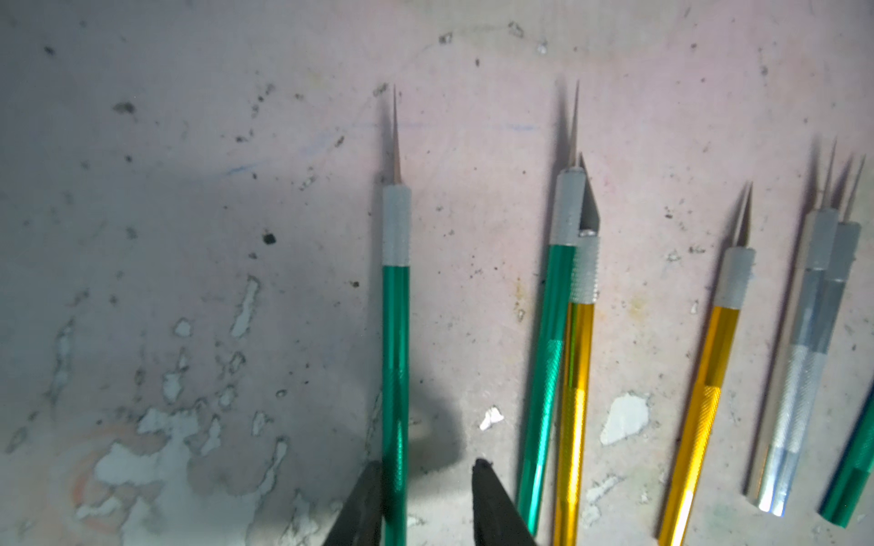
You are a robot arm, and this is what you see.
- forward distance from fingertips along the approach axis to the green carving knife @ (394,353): 0.009 meters
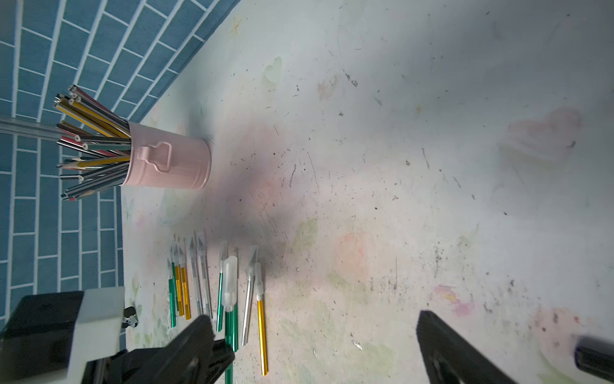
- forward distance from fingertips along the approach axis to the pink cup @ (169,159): 0.262 meters
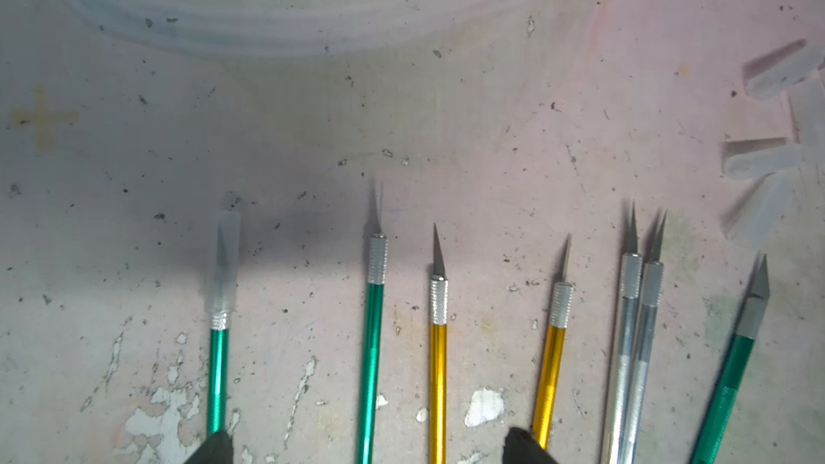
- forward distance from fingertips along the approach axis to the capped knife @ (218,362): 0.052 meters
